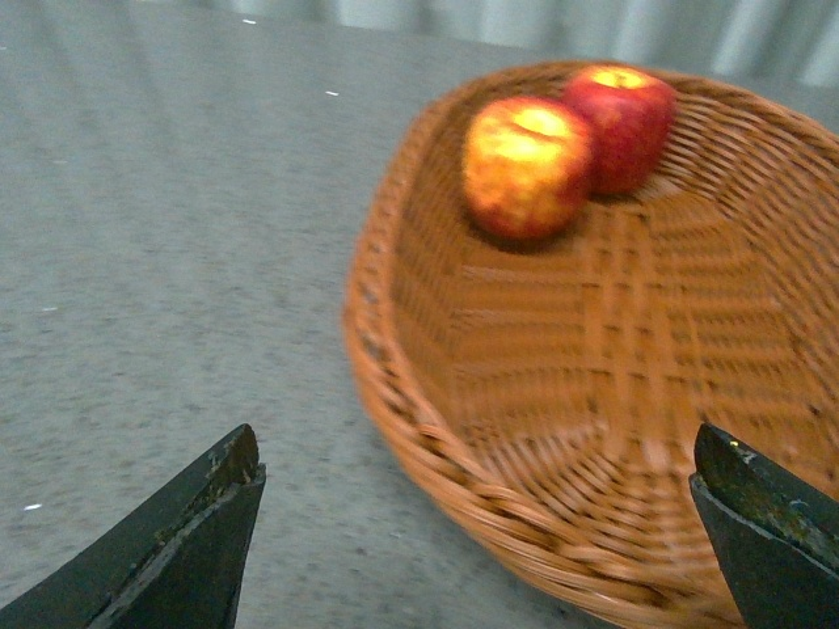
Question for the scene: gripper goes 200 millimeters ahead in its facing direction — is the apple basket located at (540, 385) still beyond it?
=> no
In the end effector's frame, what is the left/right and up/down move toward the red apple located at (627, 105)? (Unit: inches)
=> The gripper should go 4.2 inches right and 1.2 inches up.
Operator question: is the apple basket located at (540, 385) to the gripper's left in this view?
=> no
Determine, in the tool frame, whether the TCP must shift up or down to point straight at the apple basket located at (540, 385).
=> It's down.
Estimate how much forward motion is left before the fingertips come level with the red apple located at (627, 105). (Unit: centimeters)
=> 22.9 centimeters or so.
